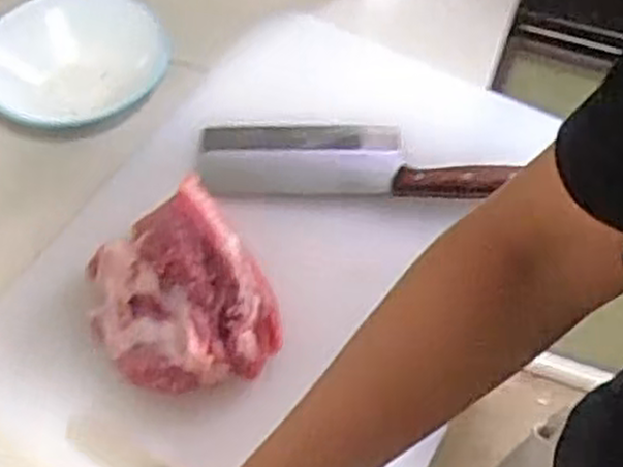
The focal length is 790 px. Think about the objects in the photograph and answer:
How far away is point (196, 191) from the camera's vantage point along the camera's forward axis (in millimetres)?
642

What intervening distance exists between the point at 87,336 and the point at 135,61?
311 millimetres

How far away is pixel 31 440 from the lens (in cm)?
57.2

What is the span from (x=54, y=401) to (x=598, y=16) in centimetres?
68.4

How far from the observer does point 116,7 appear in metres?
0.782

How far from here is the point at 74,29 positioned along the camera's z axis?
771mm

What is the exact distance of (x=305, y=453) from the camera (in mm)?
404

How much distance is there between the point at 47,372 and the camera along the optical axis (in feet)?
1.974

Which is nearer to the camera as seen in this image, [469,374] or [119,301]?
[469,374]

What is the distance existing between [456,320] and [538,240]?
0.056m

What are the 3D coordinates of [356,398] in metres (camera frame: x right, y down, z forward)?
(0.023, 0.083, 0.402)

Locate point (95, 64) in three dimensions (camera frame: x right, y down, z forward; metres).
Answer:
(-0.213, -0.167, 0.774)

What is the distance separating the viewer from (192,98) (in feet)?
2.625

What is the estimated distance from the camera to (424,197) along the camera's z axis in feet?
2.261

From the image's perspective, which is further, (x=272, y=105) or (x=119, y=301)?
(x=272, y=105)

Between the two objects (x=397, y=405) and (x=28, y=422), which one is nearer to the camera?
(x=397, y=405)

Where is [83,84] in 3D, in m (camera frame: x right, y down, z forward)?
(-0.223, -0.146, 0.764)

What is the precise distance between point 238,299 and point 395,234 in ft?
0.540

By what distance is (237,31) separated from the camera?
0.925 metres

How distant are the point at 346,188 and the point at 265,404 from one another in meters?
0.212

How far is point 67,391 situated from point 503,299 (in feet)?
1.160

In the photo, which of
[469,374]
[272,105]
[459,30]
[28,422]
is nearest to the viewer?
[469,374]

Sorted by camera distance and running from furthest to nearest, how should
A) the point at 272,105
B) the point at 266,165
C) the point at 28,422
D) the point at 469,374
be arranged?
the point at 272,105
the point at 266,165
the point at 28,422
the point at 469,374
